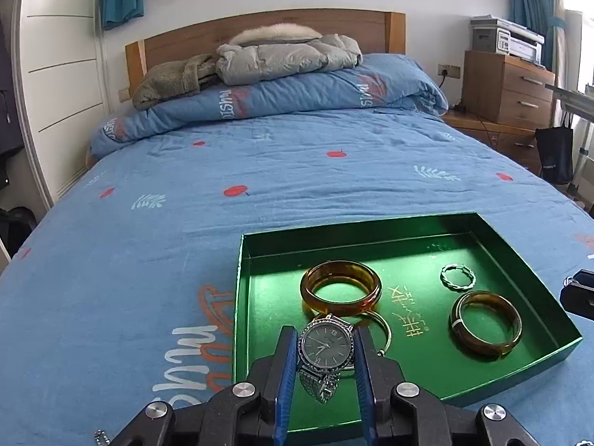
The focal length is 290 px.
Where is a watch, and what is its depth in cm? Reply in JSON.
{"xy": [325, 342], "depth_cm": 11.2}
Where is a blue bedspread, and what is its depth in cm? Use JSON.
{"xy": [111, 312], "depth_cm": 26.2}
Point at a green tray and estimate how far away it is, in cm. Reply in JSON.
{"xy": [408, 250], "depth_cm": 33.2}
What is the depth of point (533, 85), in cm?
112.8
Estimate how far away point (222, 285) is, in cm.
29.5
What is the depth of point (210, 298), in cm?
28.0
